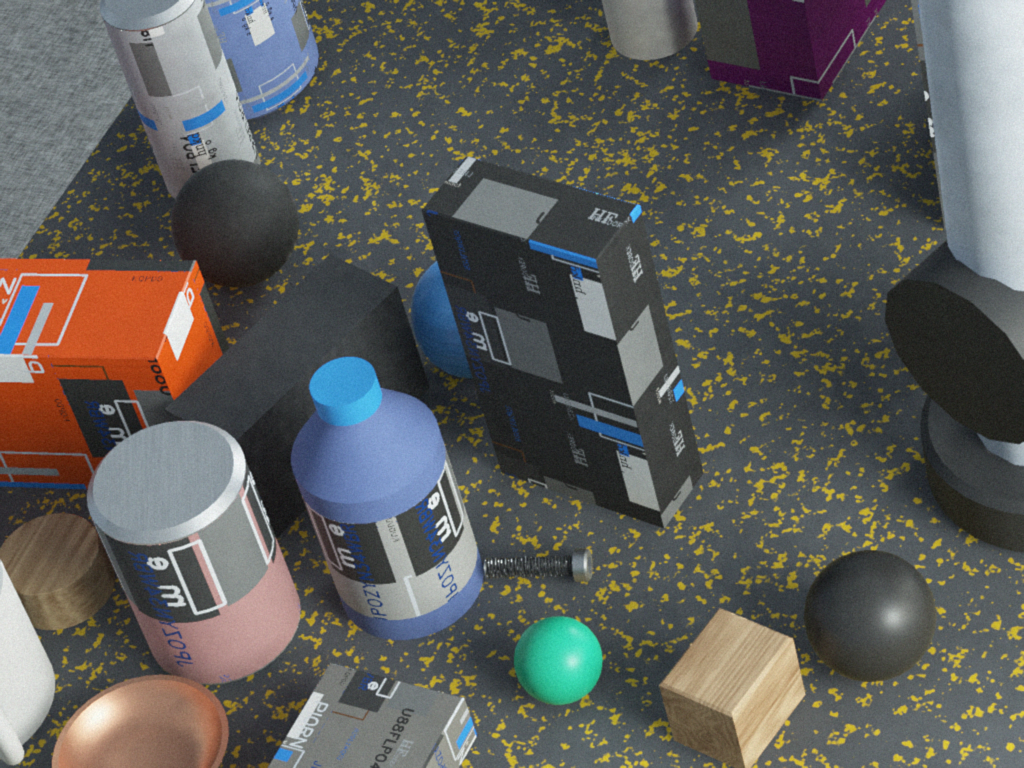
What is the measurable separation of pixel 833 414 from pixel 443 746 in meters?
0.265

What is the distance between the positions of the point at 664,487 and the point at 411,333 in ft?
0.533

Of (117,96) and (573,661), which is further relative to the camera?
(117,96)

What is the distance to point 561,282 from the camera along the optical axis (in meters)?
1.413

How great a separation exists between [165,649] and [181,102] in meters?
0.332

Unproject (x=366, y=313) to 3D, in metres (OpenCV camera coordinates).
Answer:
(-0.070, -0.034, 1.550)

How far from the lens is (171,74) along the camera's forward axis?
1.666 meters

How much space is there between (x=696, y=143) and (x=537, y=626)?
359 millimetres

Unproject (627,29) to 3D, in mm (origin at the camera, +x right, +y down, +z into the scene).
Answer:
(63, -192, 1737)

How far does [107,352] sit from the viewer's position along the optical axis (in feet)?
5.017

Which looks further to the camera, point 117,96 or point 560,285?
point 117,96

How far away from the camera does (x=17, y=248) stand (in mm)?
3033

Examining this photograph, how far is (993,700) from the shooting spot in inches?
55.35

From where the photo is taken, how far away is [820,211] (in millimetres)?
1640

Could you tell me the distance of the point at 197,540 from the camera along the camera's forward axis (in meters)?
1.429

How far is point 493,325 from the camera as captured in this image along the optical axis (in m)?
1.468

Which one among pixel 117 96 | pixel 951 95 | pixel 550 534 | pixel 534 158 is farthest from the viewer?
pixel 117 96
